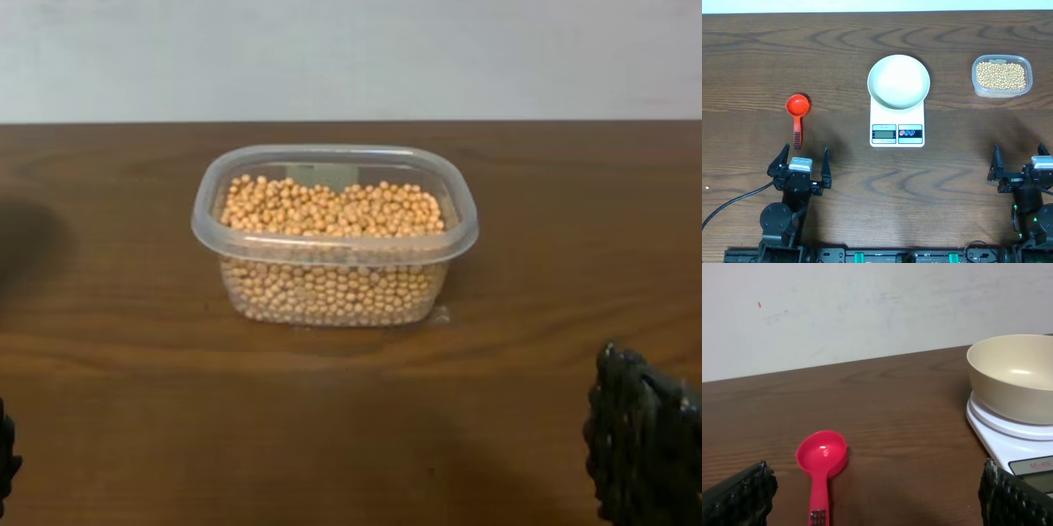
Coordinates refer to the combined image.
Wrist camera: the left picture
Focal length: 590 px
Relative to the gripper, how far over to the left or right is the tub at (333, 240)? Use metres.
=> right 0.024
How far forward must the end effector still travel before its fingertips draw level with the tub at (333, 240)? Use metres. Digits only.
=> 0.197
